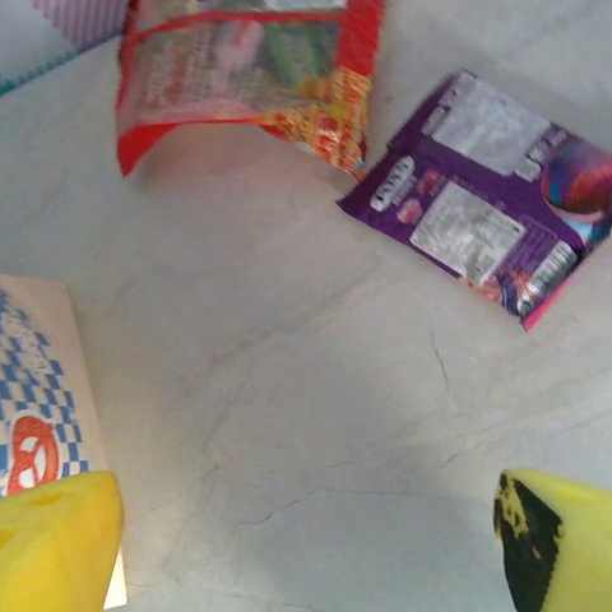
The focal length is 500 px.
If someone at the camera is told to take the rightmost of the two, which do they pick, the crinkly orange packet near (283, 66) or the purple packet near (485, 185)? the purple packet
Would light from a torch held at the purple packet near (485, 185) have to travel right or left across the picture to reach the crinkly orange packet near (283, 66)? left
Discarding the one that sits higher in the picture, which of the purple packet near (485, 185) or the crinkly orange packet near (283, 66) is kept? the purple packet
